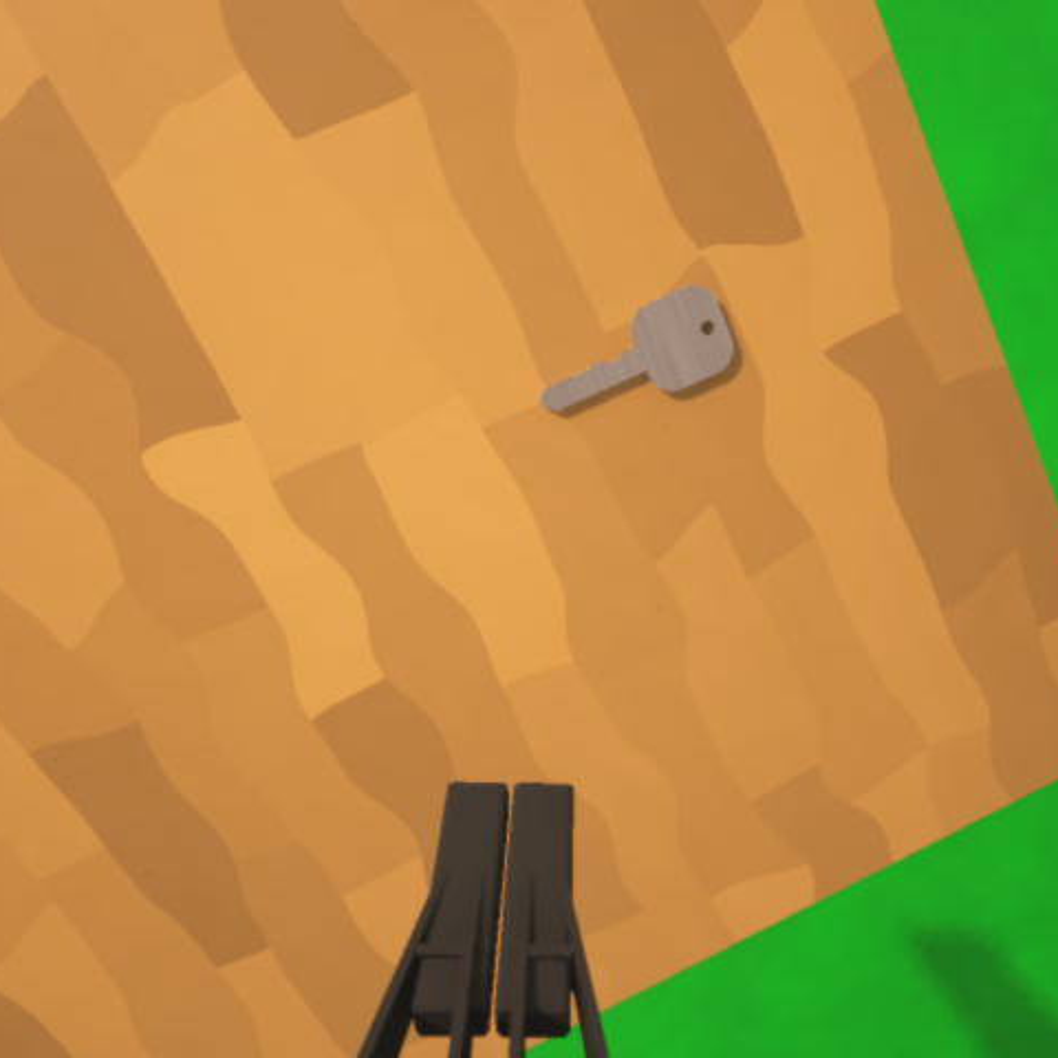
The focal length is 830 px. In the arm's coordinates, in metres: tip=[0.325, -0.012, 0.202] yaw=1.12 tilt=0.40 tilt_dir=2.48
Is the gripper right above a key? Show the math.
Key: at (657, 349)
Spot straight below the gripper: (508, 593)
Gap right in the image ≈ 0.043 m
Gap up in the image ≈ 0.073 m
Image right, in the arm's axes = (cos(yaw), sin(yaw)) = (cos(1.12), sin(1.12)) = (0.436, 0.900)
Image up, in the arm's axes = (-sin(yaw), cos(yaw)) = (-0.900, 0.436)
Move = gap right × image right + gap up × image up = 0.043 × (0.436, 0.900) + 0.073 × (-0.900, 0.436) = (-0.047, 0.071) m
New position = tip + move = (0.325, -0.012) + (-0.047, 0.071) = (0.278, 0.059) m
Distance to move = √((-0.047)² + 0.071²) = 0.085 m
Lined up (within 0.02 m)? 0.085 ≥ 0.02, so no
